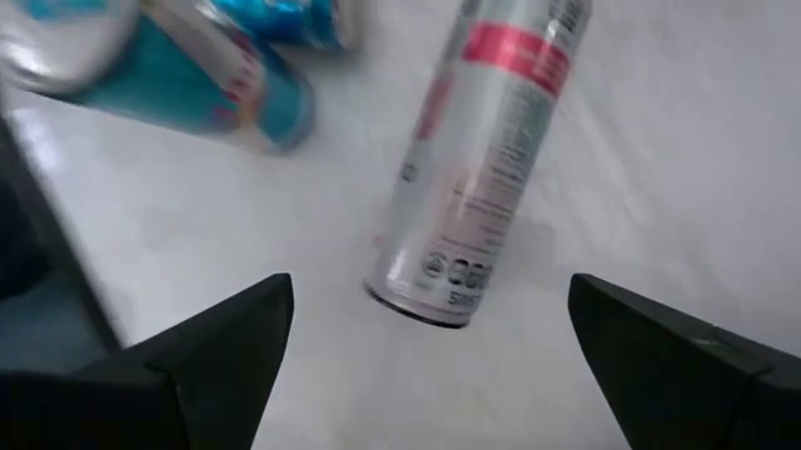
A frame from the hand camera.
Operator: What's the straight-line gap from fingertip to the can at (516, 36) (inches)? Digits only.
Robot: 4.3
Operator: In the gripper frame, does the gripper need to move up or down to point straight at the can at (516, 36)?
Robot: up
